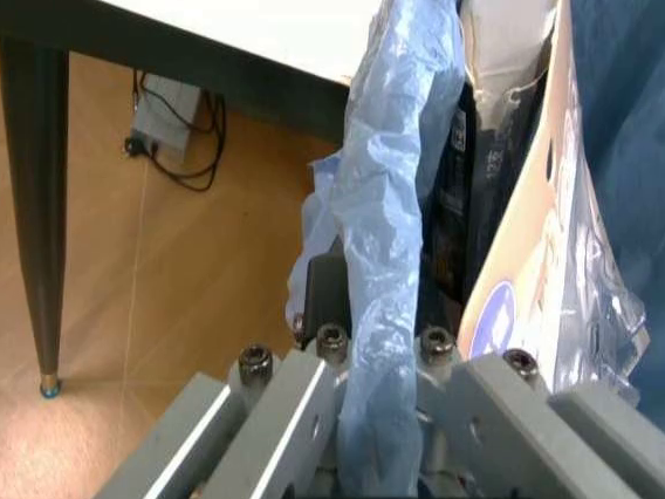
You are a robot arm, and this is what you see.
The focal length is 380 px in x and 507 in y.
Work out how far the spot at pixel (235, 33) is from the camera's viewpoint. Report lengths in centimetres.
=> 21.8
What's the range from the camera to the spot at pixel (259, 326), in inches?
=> 37.4
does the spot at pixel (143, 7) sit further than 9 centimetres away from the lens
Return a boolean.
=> True
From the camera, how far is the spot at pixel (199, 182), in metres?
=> 1.009
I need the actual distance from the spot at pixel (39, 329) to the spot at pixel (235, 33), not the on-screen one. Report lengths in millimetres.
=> 539
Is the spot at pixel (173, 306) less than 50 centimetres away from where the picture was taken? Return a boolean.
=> False
